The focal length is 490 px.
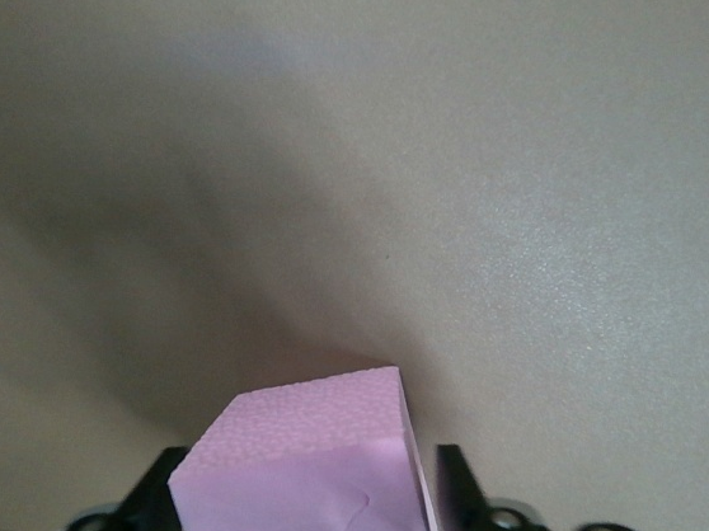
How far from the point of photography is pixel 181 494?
112mm

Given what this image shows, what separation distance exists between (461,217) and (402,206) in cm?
2.0

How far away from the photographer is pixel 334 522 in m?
0.110

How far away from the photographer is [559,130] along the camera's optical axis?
0.521 ft

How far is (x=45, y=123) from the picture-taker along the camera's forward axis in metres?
0.168

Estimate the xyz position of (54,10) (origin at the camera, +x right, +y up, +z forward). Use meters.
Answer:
(-0.101, 0.086, 0.165)

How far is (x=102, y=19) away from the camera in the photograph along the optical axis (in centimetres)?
16.4

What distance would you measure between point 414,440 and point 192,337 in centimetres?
8.6

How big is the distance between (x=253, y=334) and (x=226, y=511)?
0.069 meters

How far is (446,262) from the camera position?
6.49 inches

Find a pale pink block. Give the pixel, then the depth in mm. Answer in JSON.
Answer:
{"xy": [299, 482], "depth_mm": 109}

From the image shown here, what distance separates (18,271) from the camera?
0.174 meters

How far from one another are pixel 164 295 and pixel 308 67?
0.300 ft

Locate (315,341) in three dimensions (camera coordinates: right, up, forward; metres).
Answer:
(-0.013, -0.026, 0.170)

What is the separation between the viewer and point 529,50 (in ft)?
0.516
